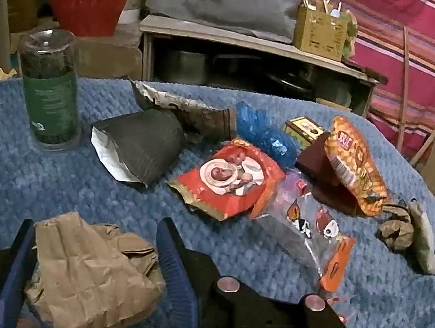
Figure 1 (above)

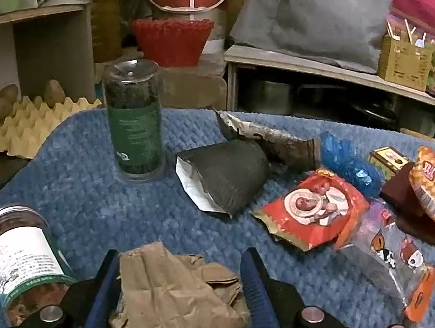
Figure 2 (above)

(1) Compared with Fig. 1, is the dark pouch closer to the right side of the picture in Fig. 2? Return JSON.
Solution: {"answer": "yes"}
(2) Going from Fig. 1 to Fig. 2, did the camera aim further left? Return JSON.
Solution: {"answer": "yes"}
